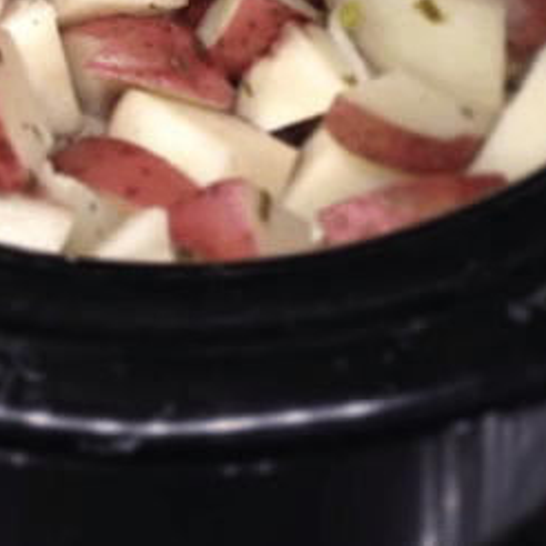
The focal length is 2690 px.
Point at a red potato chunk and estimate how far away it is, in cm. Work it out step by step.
Pixel: (402, 205)
Opposite edges: (320, 227), (502, 176)
Apparent size = √((502 − 320)² + (227 − 176)²) = 189 px
True size ≈ 3.9 cm
Depth = focal length × true size / apparent size = 2690 × 3.9 / 189 = 55.5 cm
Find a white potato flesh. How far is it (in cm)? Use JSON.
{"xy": [422, 27], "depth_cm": 59.0}
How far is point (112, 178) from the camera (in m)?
0.563
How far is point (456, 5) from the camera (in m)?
0.595
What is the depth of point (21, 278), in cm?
48.9
